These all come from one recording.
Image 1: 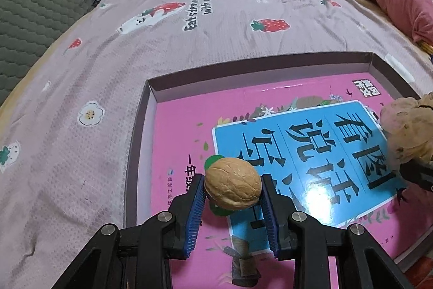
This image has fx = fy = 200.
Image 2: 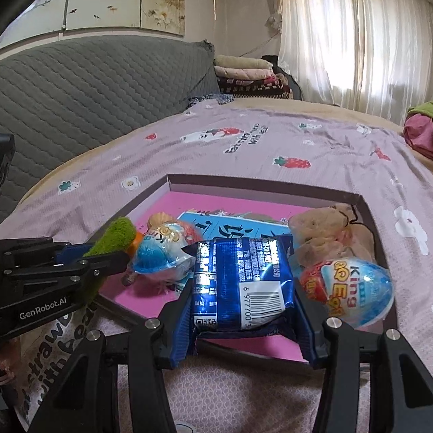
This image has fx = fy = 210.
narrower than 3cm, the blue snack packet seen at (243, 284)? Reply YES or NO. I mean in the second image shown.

NO

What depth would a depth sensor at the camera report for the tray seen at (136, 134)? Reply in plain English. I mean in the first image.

It's roughly 14.9cm from the lens.

